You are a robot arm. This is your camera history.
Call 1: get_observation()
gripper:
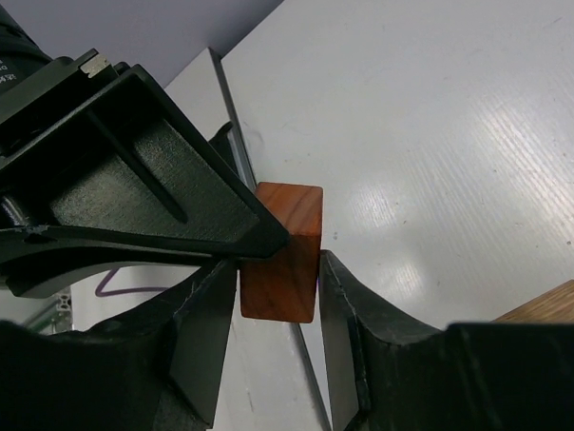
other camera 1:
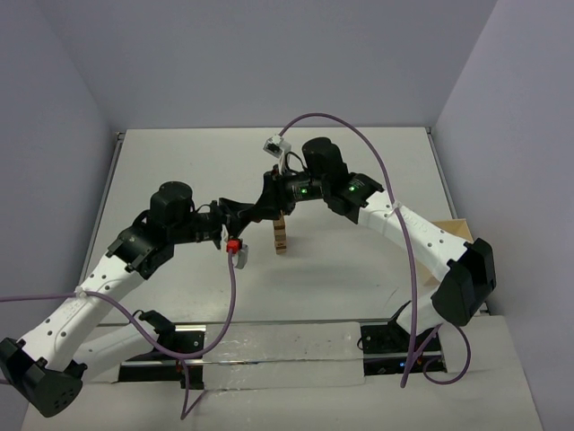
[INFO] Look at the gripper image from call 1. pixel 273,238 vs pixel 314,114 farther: pixel 314,114
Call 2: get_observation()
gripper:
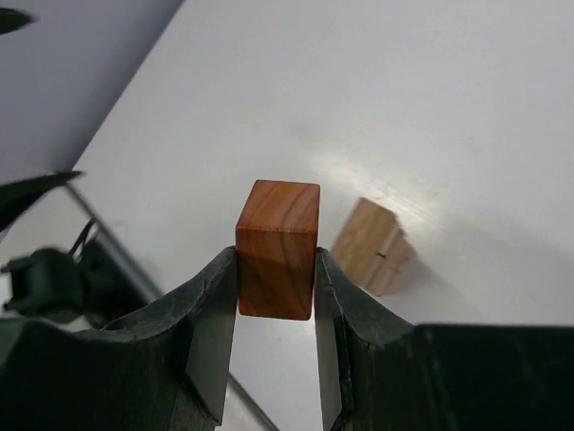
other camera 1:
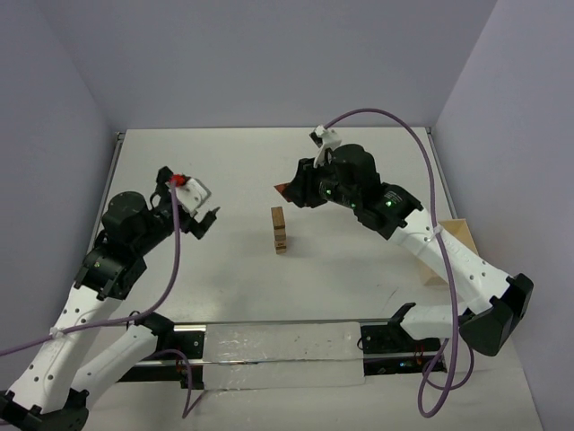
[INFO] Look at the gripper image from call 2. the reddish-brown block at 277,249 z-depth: 0.137 meters
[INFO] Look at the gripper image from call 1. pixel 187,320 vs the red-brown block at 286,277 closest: pixel 187,320
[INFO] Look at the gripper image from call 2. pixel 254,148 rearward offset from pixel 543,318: 0.178 meters
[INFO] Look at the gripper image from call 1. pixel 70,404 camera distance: 0.046 meters
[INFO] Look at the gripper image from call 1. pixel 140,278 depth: 0.643 meters
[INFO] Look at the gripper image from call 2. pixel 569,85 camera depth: 0.375 meters
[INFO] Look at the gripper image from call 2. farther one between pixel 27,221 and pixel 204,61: pixel 27,221
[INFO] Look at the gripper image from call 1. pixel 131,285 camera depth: 0.656 meters
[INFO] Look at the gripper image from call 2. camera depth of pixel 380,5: 0.488 meters
